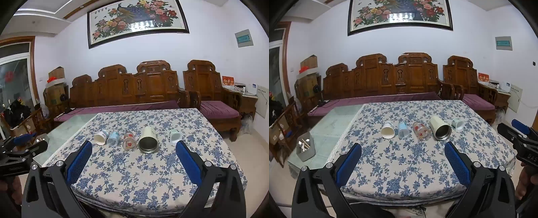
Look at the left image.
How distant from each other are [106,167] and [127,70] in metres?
1.538

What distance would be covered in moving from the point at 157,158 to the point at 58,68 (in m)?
2.546

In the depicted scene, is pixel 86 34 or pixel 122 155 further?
pixel 86 34

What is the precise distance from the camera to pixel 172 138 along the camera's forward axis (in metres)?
0.472

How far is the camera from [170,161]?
379mm

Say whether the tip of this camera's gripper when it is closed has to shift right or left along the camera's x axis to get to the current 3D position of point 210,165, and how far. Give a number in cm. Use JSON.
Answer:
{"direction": "right", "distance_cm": 6.2}

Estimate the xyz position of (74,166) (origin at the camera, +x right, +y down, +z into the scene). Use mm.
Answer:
(-52, 47, 70)

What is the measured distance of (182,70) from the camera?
139.5 cm

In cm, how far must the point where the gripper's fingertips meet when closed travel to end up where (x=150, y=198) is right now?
26.2

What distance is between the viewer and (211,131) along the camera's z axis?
19.29 inches

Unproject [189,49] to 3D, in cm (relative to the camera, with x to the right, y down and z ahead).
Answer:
(88.4, -102.3, 124.6)

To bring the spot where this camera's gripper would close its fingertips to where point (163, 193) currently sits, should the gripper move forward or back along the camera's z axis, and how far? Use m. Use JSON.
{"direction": "forward", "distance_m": 0.121}

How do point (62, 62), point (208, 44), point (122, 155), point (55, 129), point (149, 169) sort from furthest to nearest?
point (62, 62)
point (208, 44)
point (55, 129)
point (122, 155)
point (149, 169)

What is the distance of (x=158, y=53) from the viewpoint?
140.2cm

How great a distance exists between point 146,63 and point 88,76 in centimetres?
111.3

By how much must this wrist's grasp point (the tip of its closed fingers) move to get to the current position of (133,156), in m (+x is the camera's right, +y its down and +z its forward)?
(-0.002, 0.160, 0.314)

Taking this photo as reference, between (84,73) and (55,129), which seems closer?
(55,129)

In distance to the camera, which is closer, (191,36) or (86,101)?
(191,36)

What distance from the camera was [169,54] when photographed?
53.68 inches

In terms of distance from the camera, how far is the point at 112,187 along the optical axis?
29.4cm

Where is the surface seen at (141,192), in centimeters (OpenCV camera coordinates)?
(2.3, 26.2, 26.7)

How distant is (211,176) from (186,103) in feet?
3.347

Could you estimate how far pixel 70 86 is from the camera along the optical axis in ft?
6.470

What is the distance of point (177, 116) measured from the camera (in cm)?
75.4

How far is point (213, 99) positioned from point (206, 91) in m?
0.169

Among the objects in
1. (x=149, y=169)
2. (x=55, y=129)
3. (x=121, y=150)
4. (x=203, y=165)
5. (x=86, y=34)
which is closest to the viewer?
(x=203, y=165)

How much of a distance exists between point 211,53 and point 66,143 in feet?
7.206
